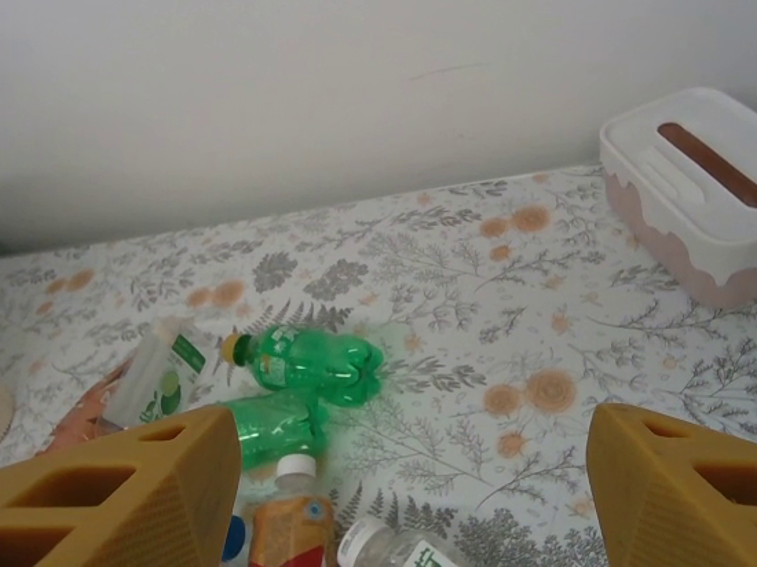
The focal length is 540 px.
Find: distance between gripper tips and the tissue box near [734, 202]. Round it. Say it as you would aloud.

Forty-one centimetres

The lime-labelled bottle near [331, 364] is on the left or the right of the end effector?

Left

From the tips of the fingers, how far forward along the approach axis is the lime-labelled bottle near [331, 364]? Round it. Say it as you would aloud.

Thirty centimetres

